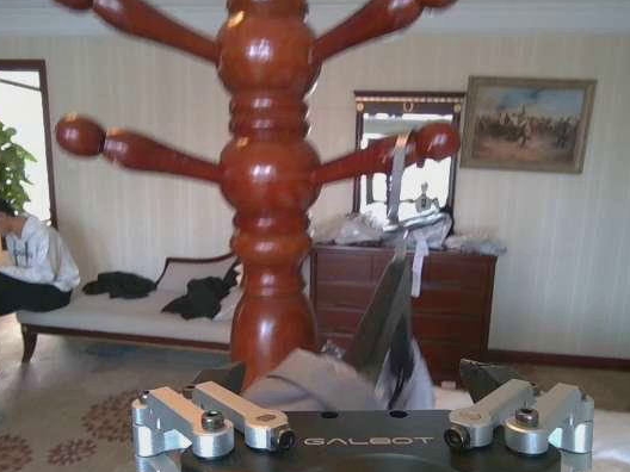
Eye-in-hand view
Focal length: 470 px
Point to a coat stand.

[269, 173]

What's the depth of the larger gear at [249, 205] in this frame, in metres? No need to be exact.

This photo doesn't show any larger gear.

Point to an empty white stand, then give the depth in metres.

I don't see an empty white stand.

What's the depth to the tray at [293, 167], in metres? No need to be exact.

I can't spot any tray.

